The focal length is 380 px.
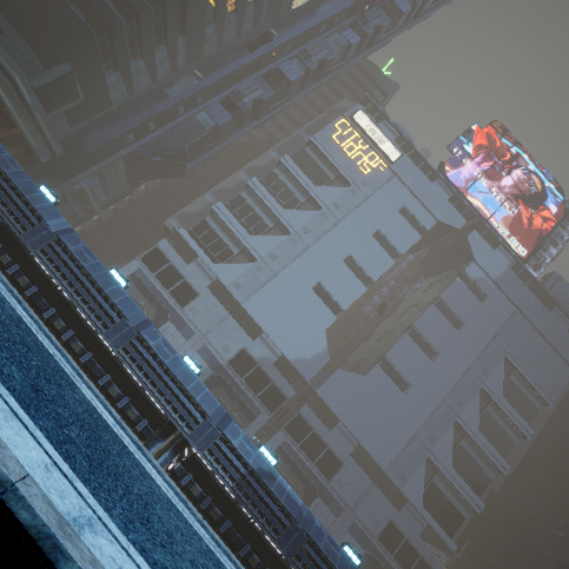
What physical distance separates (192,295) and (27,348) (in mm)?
39397

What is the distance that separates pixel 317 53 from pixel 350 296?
3296 centimetres

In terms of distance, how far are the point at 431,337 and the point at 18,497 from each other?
52.8 m

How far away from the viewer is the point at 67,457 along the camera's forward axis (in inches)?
150

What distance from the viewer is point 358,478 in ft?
144

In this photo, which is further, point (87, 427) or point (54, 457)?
point (87, 427)

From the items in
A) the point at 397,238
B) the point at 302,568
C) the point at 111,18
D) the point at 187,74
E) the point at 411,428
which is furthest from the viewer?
the point at 397,238

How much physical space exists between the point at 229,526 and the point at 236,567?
11.3 m

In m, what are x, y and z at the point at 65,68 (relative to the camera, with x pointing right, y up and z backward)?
(-18.17, 17.84, -30.30)

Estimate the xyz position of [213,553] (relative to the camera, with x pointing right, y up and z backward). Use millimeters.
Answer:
(-1170, -4409, -6177)

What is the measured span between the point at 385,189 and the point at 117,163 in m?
35.8

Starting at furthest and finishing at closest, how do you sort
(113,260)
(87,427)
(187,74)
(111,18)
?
(113,260) > (187,74) > (111,18) > (87,427)

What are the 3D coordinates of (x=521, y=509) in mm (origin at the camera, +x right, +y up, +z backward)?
(30074, -28683, -49653)

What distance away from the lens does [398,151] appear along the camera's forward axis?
56.1 metres

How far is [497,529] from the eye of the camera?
48865mm

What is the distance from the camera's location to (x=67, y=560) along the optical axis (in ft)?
8.61

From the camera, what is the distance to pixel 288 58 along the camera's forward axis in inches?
1945

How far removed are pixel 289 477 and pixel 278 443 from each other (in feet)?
12.3

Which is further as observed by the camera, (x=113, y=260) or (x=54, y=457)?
(x=113, y=260)

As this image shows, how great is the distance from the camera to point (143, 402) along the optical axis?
1690 cm

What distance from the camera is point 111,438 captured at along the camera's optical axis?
5742 millimetres

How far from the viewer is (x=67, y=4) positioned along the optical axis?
30.1 metres
